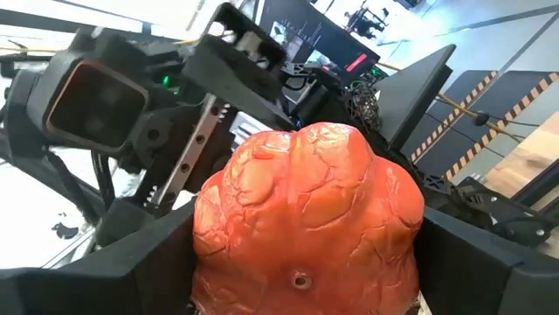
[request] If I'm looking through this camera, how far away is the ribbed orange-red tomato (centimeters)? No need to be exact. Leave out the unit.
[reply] 7
